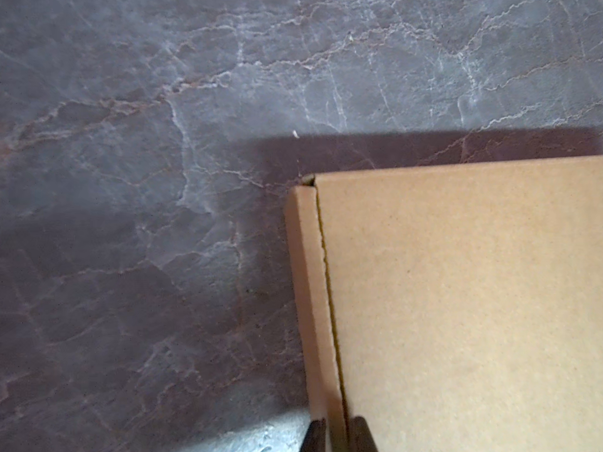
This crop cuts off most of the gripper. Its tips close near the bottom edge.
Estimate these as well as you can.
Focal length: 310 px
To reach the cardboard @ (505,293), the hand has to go right.
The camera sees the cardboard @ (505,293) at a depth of 11.9 cm.
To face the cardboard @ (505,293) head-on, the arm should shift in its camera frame up.
